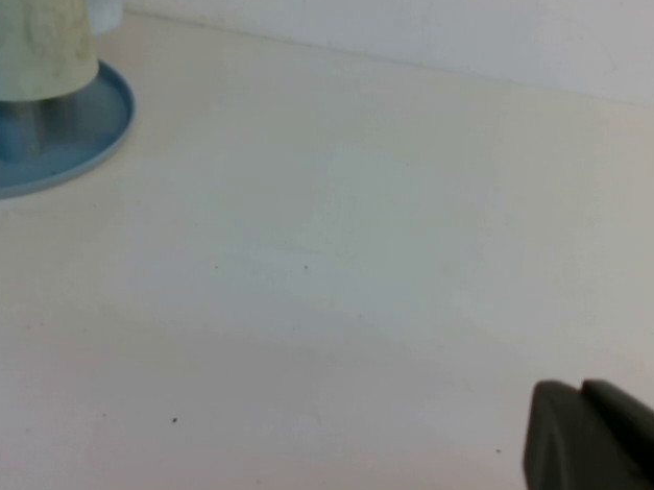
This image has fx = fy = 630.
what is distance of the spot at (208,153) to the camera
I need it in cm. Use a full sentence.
From the lens, the spot at (208,153) is about 40.7 centimeters away.
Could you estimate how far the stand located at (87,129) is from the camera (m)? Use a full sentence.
In camera coordinates, the stand located at (87,129) has a depth of 0.401 meters.
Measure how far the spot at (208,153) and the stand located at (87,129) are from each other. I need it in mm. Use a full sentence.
A straight line from the spot at (208,153) to the stand located at (87,129) would be 76 millimeters long.
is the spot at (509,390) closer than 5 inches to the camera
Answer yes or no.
no
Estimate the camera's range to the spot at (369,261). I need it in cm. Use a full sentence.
Along the camera's viewing axis, the spot at (369,261) is 35.5 centimeters out.
